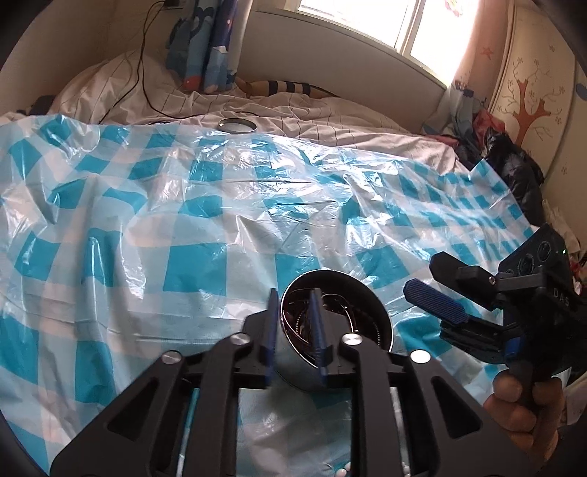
[INFO] the blue-and-white checked plastic sheet at x=183, y=227 distance from the round metal tin at x=371, y=315: 8.1 inches
[INFO] dist point x=146, y=161 to the metal lid at x=237, y=125: 11.1 inches
[INFO] depth to the blue-and-white checked plastic sheet at x=183, y=227: 8.6 inches
[INFO] distance point x=119, y=115 to point x=119, y=283: 20.1 inches
[INFO] the round metal tin at x=371, y=315 camera depth: 7.4 inches
[INFO] true distance point x=351, y=183 to point x=197, y=268: 12.9 inches
